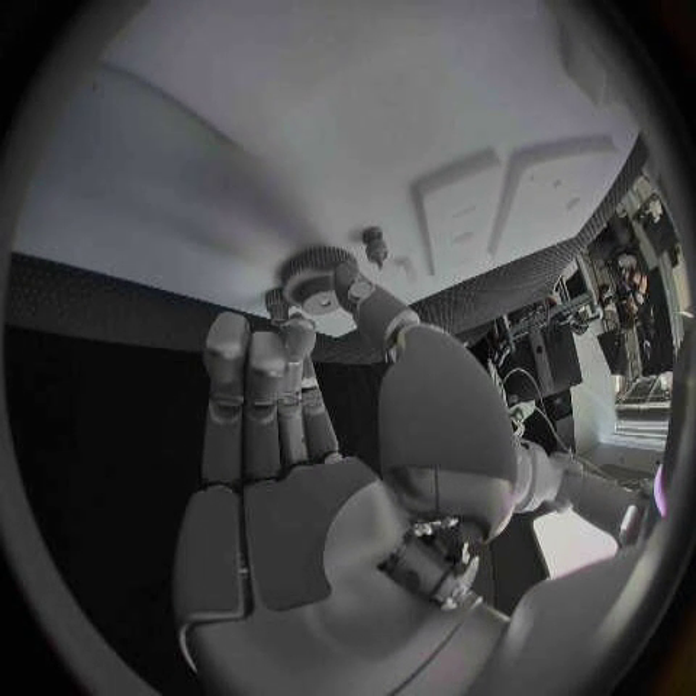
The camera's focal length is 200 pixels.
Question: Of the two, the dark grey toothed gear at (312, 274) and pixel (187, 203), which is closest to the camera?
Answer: pixel (187, 203)

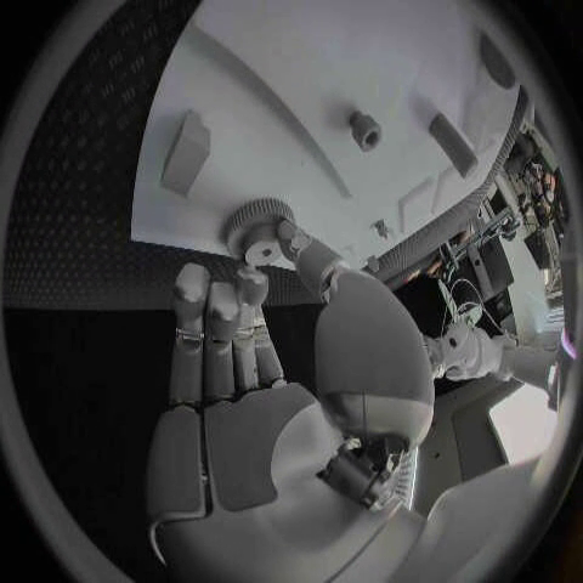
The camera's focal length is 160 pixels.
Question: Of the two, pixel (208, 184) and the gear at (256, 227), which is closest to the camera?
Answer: pixel (208, 184)

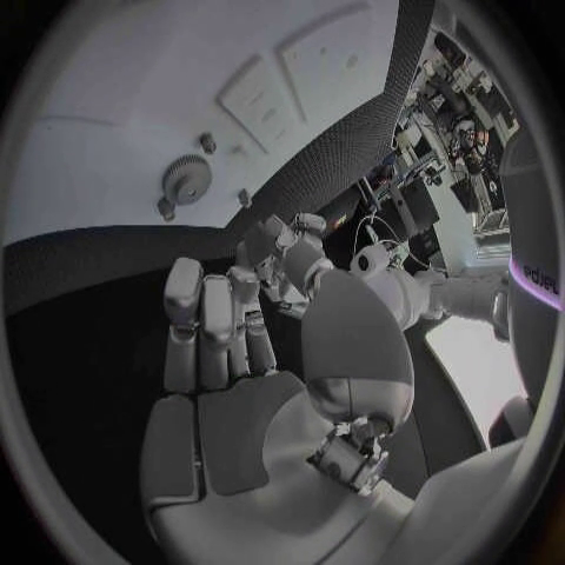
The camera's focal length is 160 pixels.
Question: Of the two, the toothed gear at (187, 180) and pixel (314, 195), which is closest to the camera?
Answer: the toothed gear at (187, 180)

